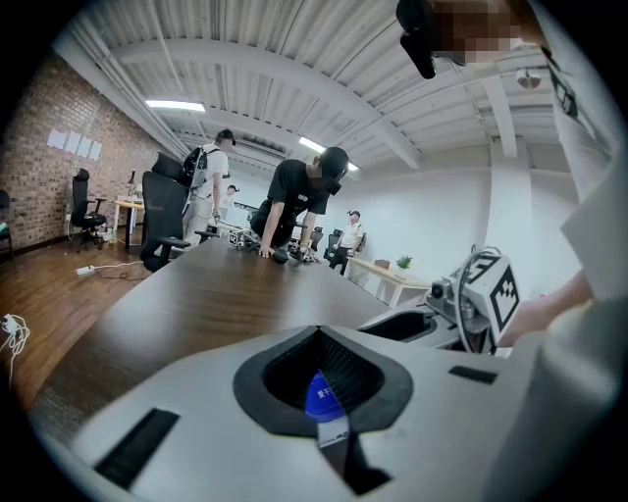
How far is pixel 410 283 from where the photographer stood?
4.609ft

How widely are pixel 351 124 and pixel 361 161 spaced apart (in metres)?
1.168

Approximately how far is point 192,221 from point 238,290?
1488 millimetres

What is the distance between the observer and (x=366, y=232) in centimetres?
315.0

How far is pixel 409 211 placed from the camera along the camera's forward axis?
229.8 cm

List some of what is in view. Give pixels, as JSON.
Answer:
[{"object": "blue lid", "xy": [321, 395]}]

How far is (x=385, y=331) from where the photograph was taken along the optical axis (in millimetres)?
168

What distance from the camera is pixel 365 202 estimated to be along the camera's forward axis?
3.283 meters

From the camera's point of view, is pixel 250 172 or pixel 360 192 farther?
pixel 250 172

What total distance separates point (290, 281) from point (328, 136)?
3167 mm

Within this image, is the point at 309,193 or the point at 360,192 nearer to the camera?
the point at 309,193

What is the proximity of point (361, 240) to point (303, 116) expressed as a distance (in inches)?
102.11

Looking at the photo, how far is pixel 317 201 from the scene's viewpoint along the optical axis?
39.54 inches

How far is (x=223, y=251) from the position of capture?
24.90 inches

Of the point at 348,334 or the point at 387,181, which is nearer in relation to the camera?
the point at 348,334

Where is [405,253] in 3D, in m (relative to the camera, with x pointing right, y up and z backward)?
(1.538, -0.036, -2.293)

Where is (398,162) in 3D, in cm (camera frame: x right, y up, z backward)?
(170.4, 182.1, -252.1)

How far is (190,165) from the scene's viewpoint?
107.6cm
